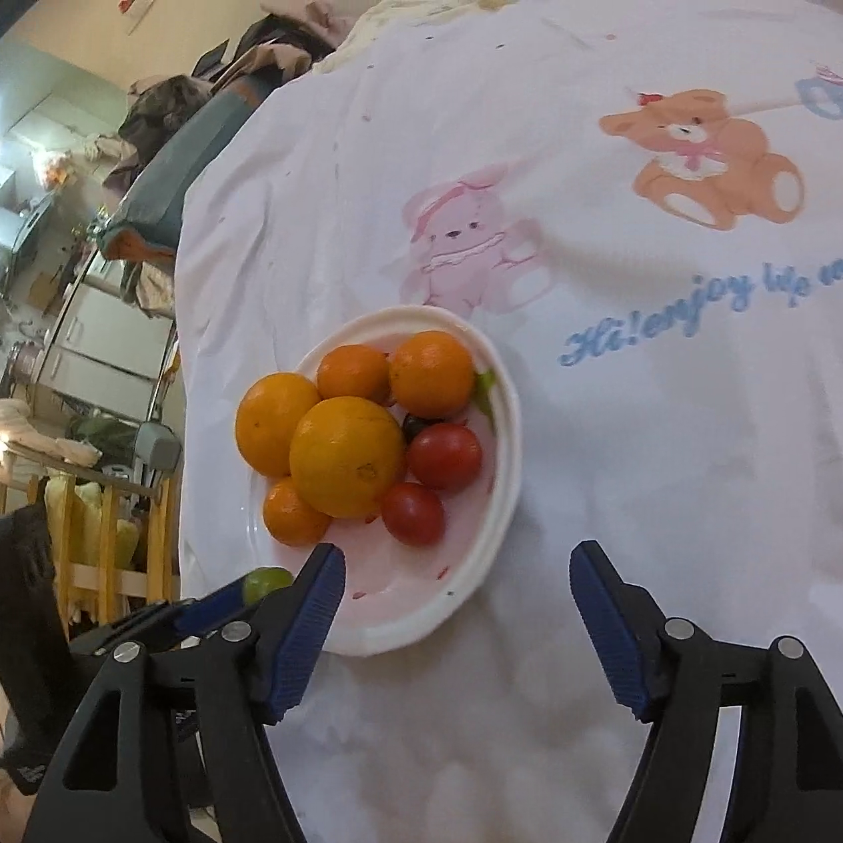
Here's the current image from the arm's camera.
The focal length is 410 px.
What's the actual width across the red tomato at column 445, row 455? 3.7cm
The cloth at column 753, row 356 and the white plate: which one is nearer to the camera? the cloth
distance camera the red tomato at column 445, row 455 18.8cm
